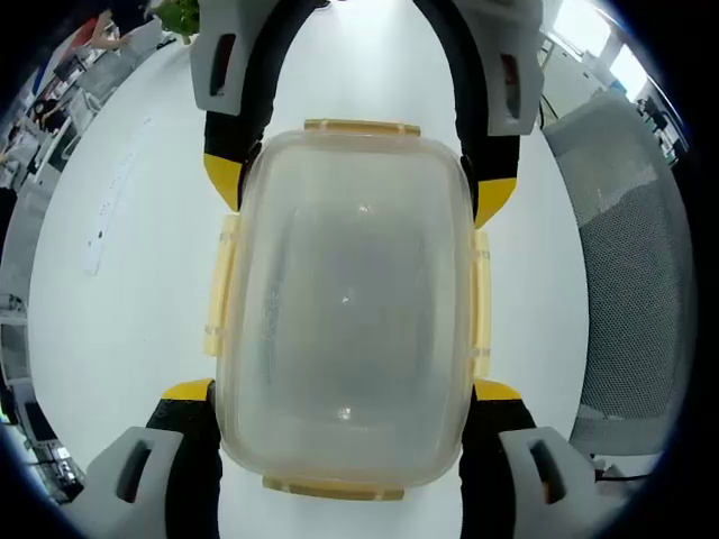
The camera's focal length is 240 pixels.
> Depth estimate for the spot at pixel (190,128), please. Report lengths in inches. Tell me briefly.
Roughly 8.2 in.
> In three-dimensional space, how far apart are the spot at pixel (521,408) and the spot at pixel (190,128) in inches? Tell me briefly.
15.4 in
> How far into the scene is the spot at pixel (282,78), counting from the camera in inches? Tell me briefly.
It's 8.8 in away.
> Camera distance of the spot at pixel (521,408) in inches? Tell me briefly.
The spot at pixel (521,408) sits about 2.6 in away.
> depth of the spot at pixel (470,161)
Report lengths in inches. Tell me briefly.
Close to 3.4 in.
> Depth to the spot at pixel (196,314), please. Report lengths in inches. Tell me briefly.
It's roughly 6.2 in from the lens.
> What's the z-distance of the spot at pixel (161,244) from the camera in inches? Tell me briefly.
I'd say 6.8 in.
